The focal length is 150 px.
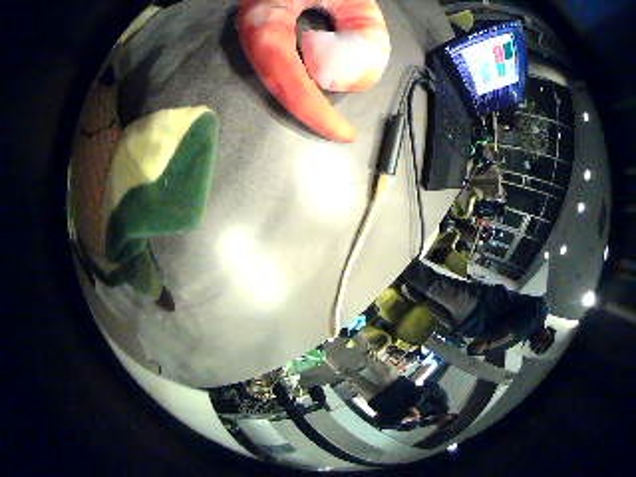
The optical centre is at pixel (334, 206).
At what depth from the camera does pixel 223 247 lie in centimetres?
8.5

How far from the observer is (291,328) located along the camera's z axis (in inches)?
5.41

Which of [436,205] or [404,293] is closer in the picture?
[436,205]

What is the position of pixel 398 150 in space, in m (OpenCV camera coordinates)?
(0.062, -0.049, 0.141)

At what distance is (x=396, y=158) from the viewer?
142mm

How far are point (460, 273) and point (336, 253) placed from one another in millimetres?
2473

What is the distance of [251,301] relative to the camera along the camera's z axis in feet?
0.340

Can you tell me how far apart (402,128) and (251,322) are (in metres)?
0.250

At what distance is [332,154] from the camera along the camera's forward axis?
12.1cm

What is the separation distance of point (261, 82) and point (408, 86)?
7.30 inches

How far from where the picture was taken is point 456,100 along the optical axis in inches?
9.34

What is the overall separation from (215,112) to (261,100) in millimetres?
31

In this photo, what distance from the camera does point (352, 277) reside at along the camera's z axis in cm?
17.5

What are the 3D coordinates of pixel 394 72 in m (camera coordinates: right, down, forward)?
(0.070, -0.155, 0.140)

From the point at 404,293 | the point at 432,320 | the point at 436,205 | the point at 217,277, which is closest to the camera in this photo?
the point at 217,277

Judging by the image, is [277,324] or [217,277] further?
[277,324]

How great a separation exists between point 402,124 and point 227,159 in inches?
6.10

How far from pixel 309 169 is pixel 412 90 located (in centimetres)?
16.8

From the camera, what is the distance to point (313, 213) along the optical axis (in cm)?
12.3

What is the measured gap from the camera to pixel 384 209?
18.0cm

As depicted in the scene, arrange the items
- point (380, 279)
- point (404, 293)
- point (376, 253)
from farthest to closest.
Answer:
1. point (404, 293)
2. point (380, 279)
3. point (376, 253)

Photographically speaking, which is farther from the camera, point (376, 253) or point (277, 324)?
point (376, 253)

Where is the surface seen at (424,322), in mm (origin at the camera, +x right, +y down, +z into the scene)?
(1002, 1440, 1221)
